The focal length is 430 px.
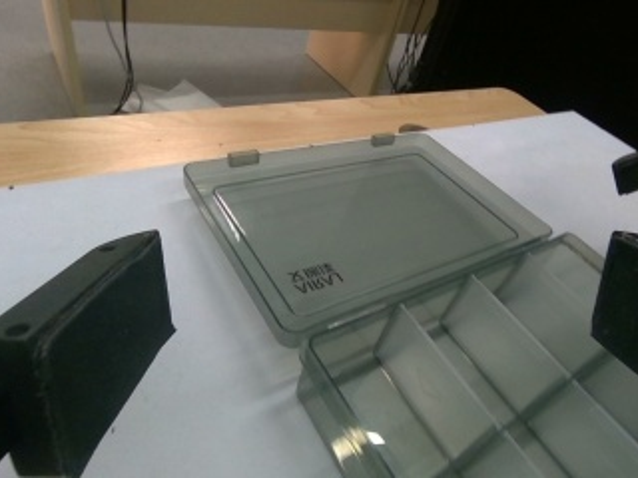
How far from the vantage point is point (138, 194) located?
270 millimetres

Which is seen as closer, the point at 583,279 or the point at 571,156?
the point at 583,279

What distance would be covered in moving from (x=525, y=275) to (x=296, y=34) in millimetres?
2493

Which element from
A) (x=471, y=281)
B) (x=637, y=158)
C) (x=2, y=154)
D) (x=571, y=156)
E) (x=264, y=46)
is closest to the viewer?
(x=471, y=281)

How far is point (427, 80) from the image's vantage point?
4.722 ft

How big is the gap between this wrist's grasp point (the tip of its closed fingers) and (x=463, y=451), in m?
0.109

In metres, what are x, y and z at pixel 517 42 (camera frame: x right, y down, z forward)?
(0.513, -0.507, 1.094)

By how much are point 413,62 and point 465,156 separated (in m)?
1.548

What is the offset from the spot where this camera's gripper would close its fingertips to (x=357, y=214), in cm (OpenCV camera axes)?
(1.3, -1.9, 18.7)

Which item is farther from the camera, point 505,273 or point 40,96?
point 40,96

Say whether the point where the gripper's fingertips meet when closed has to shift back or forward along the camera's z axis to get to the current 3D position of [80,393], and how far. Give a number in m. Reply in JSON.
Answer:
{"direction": "back", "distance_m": 0.045}

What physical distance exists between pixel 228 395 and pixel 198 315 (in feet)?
0.146

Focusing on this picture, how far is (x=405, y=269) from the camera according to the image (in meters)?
0.266

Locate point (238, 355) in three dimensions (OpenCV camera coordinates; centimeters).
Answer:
(-3.8, 5.5, 20.5)

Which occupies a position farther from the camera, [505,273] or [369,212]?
[369,212]

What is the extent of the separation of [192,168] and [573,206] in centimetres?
32.1

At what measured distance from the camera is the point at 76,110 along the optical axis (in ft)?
4.823

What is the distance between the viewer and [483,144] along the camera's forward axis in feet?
1.388

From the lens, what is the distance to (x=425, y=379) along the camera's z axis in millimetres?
187

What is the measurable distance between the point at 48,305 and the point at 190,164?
0.247m

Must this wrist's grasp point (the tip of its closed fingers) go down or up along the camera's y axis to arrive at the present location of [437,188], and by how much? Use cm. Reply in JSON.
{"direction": "up", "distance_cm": 4.2}

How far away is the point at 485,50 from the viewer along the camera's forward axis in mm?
1203

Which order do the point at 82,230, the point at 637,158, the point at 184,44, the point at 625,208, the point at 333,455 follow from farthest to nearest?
the point at 184,44 → the point at 625,208 → the point at 637,158 → the point at 82,230 → the point at 333,455

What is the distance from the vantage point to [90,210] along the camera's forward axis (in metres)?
0.252

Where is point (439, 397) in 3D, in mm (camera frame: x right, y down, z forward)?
(51, 67, 182)

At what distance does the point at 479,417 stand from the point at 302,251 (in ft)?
0.438

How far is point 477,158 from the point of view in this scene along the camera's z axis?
0.399 metres
